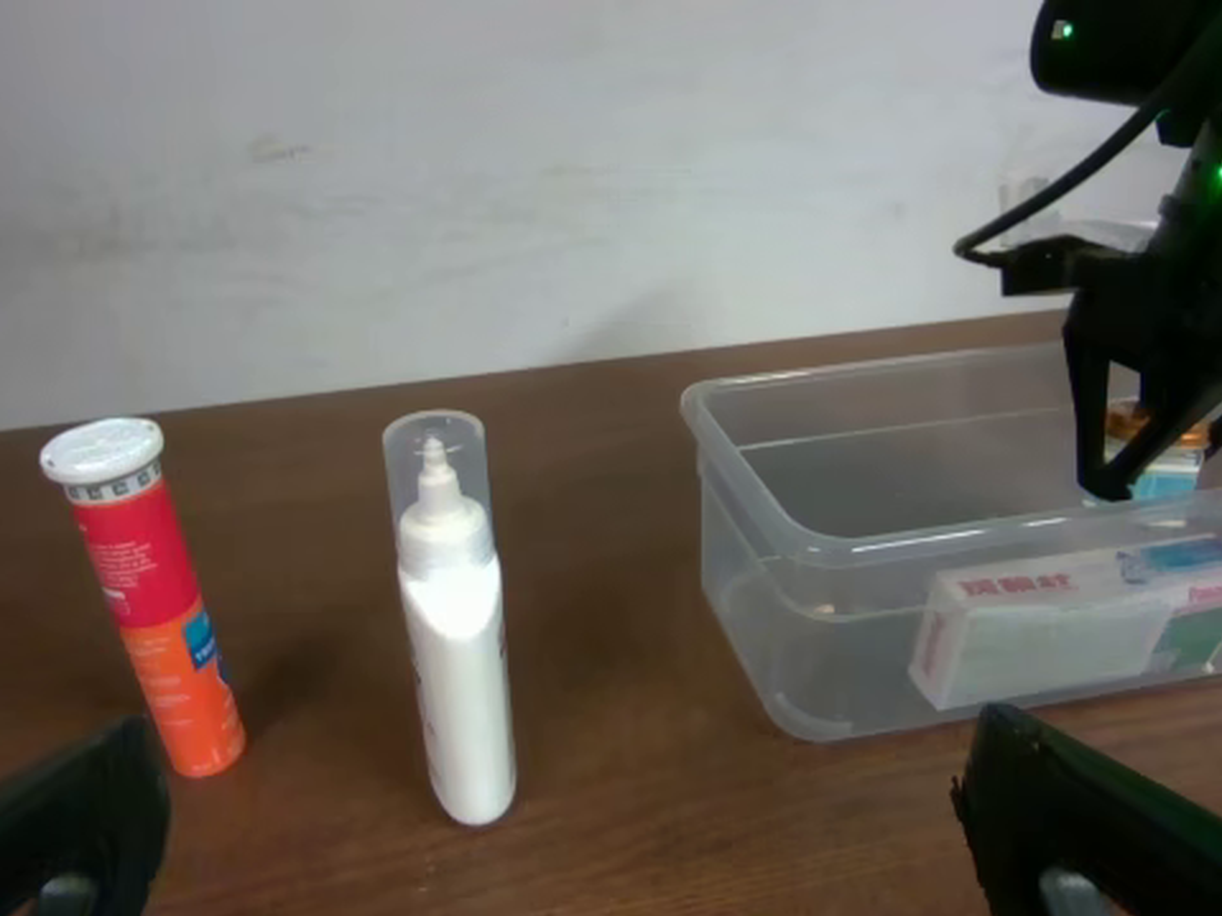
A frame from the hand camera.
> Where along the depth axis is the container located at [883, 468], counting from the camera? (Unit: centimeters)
around 39.8 centimeters
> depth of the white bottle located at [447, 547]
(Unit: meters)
around 0.239 meters
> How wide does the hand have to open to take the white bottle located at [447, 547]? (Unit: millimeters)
around 27 millimeters
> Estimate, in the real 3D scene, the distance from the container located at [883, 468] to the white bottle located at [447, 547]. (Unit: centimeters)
around 24.5 centimeters
